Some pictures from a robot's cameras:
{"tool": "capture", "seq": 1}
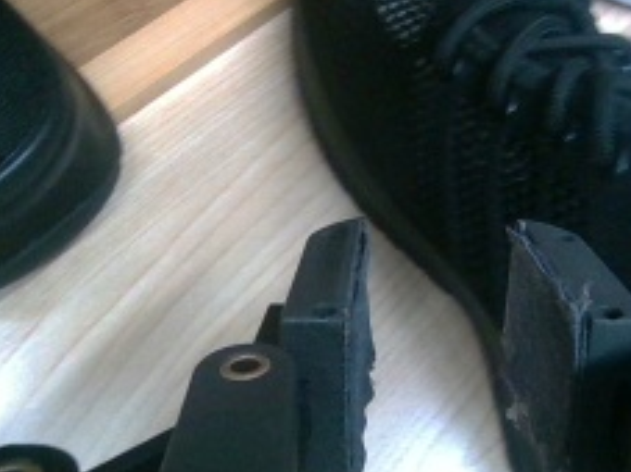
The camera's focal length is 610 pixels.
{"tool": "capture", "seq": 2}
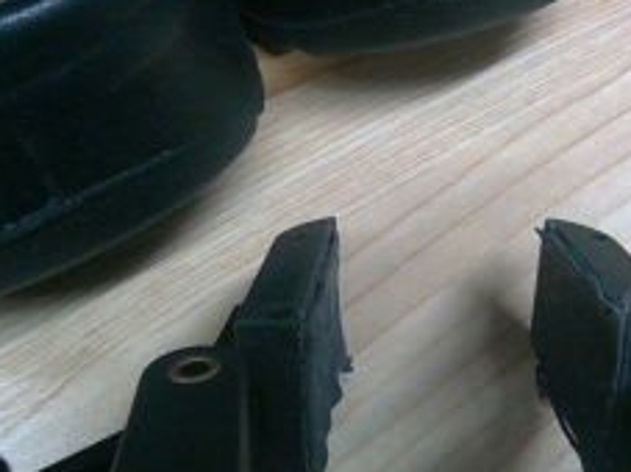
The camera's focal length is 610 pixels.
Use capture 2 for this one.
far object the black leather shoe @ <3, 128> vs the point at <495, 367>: point at <495, 367>
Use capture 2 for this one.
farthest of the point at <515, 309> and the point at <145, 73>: point at <515, 309>
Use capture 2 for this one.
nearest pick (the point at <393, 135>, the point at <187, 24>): point at <187, 24>
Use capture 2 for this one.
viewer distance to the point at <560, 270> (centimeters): 8.2
